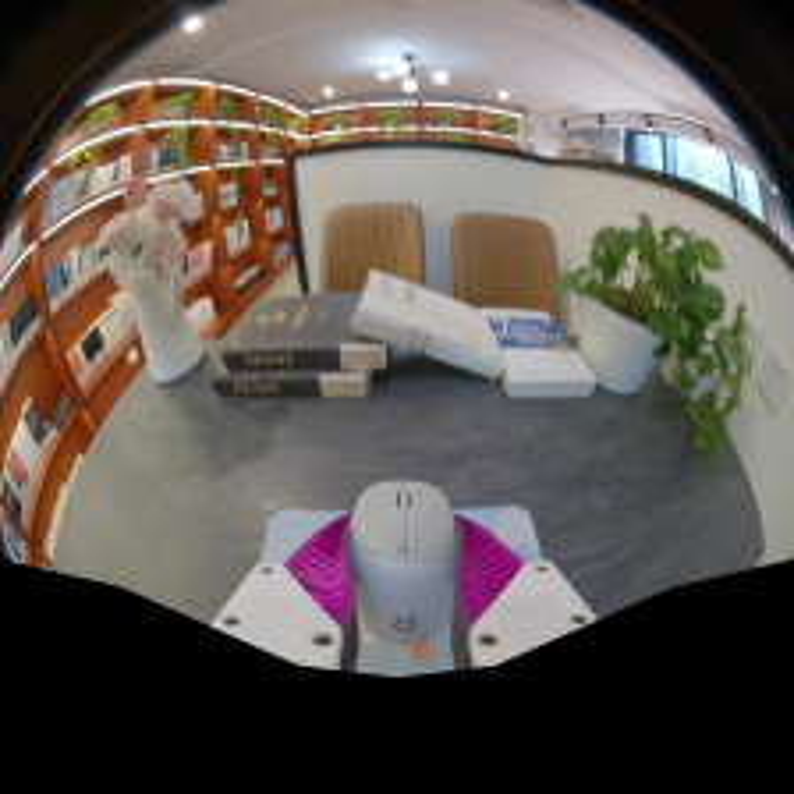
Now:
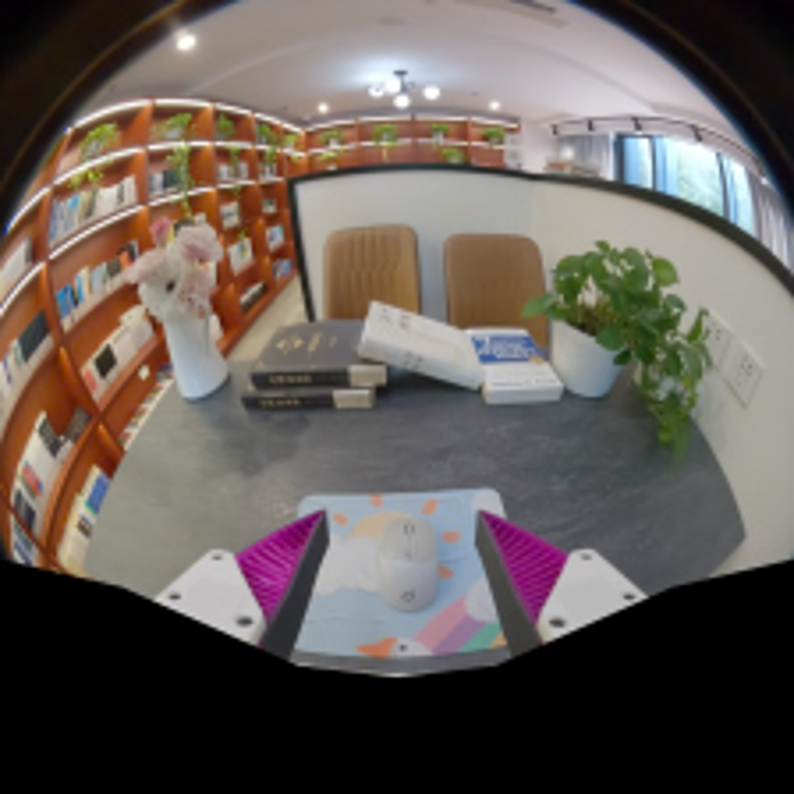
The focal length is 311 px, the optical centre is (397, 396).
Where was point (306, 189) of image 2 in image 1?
[305, 165]
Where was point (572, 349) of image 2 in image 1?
[608, 335]
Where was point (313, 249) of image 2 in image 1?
[311, 227]
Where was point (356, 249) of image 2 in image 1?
[356, 227]
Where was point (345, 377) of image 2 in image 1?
[335, 358]
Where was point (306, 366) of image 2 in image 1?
[288, 344]
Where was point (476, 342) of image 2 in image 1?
[494, 323]
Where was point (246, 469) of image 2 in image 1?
[210, 470]
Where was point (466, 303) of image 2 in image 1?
[474, 286]
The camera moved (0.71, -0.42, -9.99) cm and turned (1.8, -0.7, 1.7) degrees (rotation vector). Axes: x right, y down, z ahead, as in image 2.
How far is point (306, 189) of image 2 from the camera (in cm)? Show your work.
Same point in image 1: (305, 165)
Lens distortion: too large to triangulate
Depth ≈ 115.2 cm
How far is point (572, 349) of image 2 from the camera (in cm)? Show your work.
Same point in image 1: (608, 335)
Lens distortion: too large to triangulate
Depth ≈ 45.6 cm
